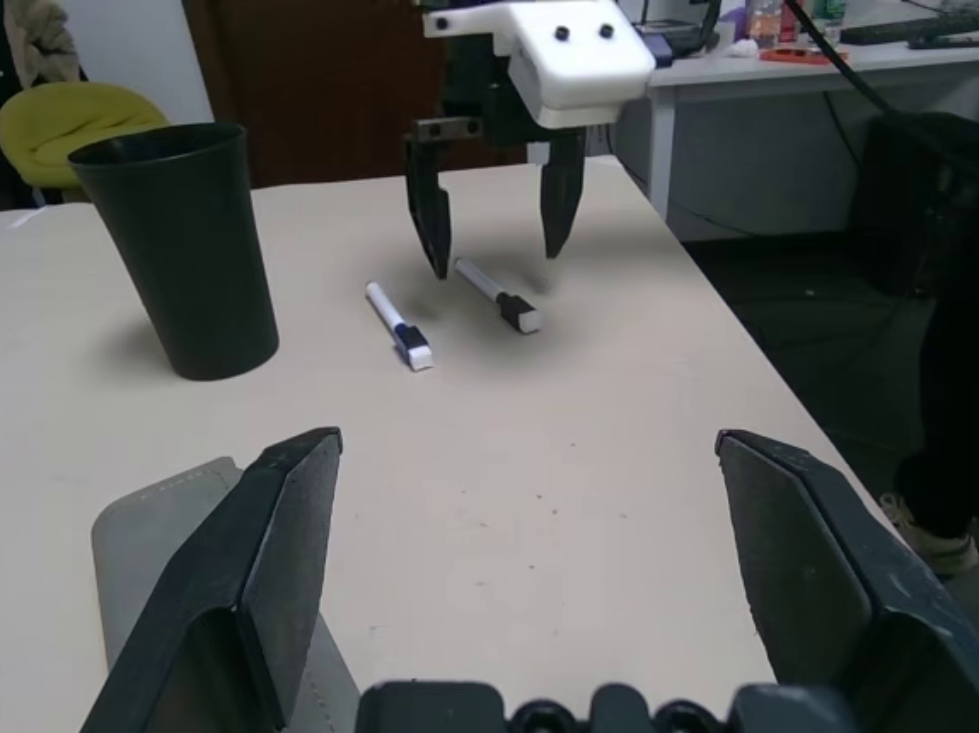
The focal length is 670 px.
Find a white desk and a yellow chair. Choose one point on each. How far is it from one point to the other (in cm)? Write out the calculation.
White desk: at (734, 70), depth ≈ 130.9 cm
Yellow chair: at (58, 126), depth ≈ 145.4 cm
Gap in the image plane ≈ 142.5 cm
Depth gap = 145.4 - 130.9 = 14.5 cm
Straight-line distance = sqrt(gap in the image plane^2 + depth gap^2) = sqrt(142.5^2 + 14.5^2) = 143.2 cm
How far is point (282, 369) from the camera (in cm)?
36.6
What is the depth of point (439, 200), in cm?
35.9
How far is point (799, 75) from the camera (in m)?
1.284
